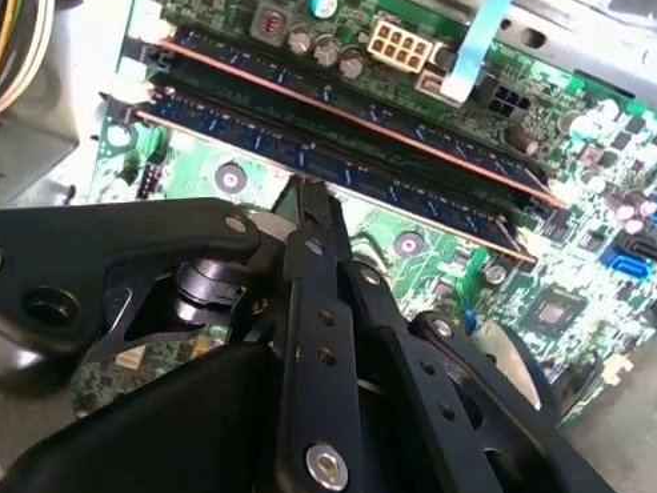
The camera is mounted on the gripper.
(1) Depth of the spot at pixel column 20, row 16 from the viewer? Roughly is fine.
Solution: 16 cm
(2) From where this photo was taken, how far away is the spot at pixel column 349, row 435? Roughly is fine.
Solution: 7 cm
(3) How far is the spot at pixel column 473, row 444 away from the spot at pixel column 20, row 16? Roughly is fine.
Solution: 18 cm
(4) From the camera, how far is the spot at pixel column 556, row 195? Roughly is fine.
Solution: 18 cm
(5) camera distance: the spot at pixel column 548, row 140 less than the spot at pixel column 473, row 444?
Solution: no
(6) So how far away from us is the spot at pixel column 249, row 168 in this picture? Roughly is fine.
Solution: 19 cm
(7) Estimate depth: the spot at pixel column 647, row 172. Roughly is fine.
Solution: 20 cm
